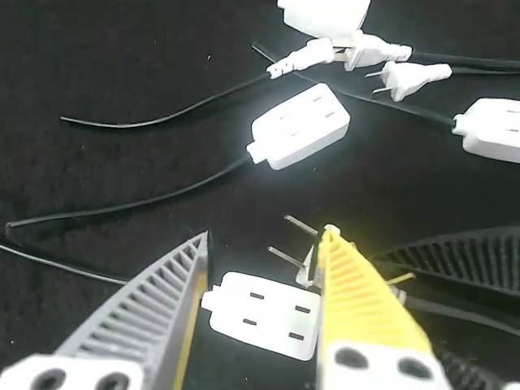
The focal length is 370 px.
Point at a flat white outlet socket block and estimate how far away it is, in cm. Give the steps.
Position in the image: (260, 312)
Edge pixels: (252, 344), (272, 280)
Apparent size = sqrt((272 - 252)**2 + (344 - 280)**2) = 67 px
Actual size ~ 2.9 cm
Distance from the camera = focal length * actual size / apparent size = 370 * 2.9 / 67 = 16.0 cm
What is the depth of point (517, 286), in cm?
10.2
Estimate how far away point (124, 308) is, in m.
0.087
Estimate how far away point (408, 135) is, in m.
0.220
